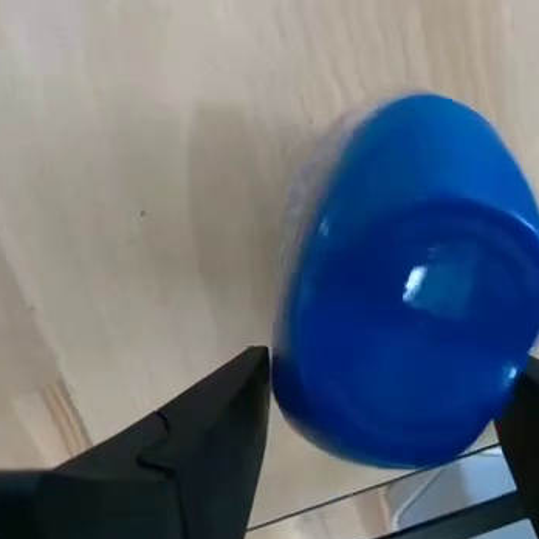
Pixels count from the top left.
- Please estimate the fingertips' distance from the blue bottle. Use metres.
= 0.036
